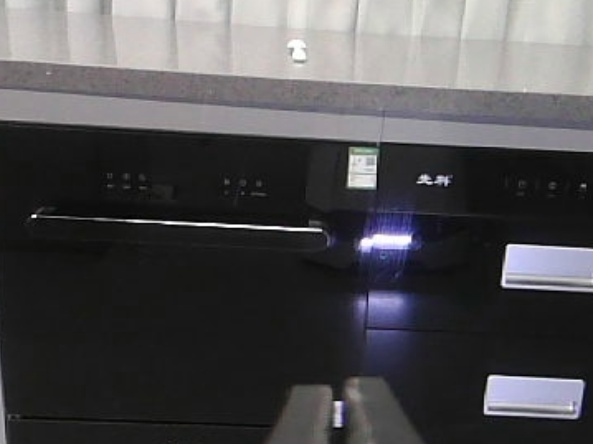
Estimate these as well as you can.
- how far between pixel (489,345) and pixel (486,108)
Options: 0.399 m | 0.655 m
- 0.399 m
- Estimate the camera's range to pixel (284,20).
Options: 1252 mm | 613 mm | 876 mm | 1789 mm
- 1789 mm
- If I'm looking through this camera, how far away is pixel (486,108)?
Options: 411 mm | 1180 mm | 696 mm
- 1180 mm
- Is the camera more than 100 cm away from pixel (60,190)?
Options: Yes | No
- Yes
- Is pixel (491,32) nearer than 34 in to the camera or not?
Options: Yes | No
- No
